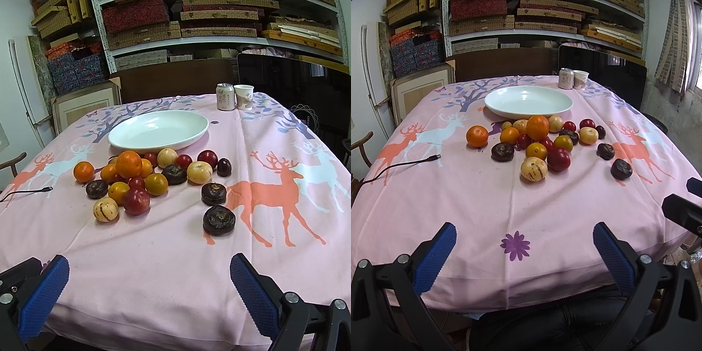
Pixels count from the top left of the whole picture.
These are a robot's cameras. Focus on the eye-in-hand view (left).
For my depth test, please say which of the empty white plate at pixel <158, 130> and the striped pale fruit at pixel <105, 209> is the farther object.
empty white plate

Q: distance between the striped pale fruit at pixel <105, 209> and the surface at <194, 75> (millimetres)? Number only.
1296

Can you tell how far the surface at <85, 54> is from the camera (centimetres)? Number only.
142.8

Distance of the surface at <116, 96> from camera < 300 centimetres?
yes

